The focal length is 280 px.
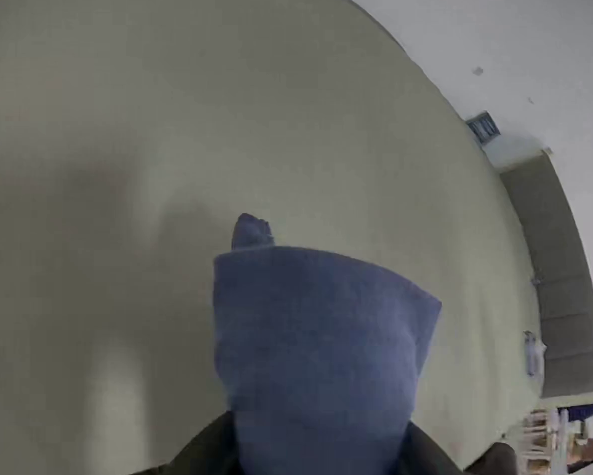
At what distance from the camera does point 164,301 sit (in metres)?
0.144

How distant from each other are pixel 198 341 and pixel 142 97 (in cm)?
17.1

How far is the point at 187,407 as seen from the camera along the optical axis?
12.9 centimetres

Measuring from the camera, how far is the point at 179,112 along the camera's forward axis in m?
0.189

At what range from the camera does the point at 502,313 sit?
0.553 meters

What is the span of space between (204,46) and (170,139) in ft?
0.407

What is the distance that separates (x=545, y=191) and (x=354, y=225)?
52.83 inches

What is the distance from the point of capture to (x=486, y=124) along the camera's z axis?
1075 millimetres

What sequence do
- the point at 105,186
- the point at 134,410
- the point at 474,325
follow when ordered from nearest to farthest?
the point at 134,410, the point at 105,186, the point at 474,325

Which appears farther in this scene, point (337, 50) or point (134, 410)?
point (337, 50)

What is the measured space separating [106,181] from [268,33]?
278 millimetres

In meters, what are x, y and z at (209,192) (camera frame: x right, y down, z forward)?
(-0.058, -0.031, 0.184)

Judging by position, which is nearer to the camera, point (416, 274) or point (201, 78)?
point (201, 78)

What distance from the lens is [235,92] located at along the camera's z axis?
229mm

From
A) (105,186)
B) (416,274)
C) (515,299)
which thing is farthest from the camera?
(515,299)

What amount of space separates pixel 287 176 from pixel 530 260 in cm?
123.8

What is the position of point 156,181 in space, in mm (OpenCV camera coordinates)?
(-86, -37, 163)

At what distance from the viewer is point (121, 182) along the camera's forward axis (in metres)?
0.149

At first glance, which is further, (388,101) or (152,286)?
(388,101)

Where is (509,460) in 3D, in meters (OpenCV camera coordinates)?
(0.480, 0.484, 0.373)

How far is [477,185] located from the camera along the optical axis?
737 mm

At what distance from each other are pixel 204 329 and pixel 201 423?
5.5cm

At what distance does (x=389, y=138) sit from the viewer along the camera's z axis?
1.298 feet
